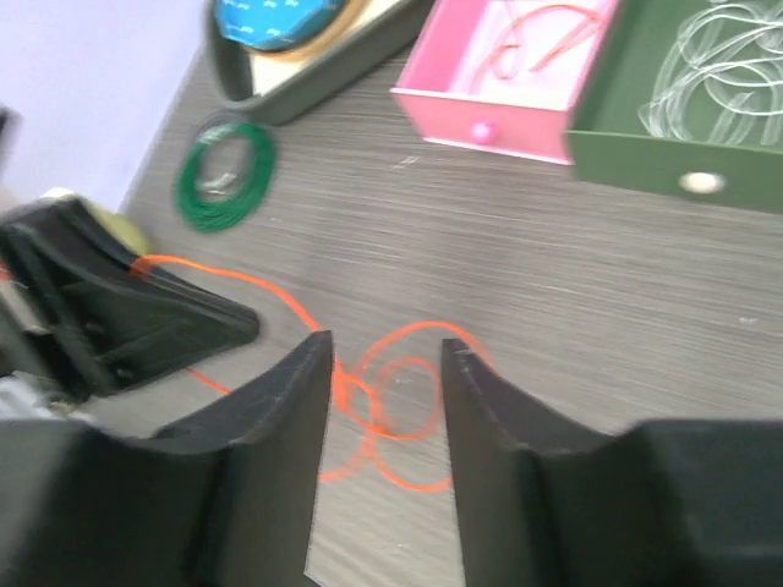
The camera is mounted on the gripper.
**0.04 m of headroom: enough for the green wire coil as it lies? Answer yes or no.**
Yes

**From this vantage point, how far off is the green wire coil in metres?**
0.566 m

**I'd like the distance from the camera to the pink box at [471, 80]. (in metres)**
0.459 m

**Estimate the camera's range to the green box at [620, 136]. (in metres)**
0.310 m

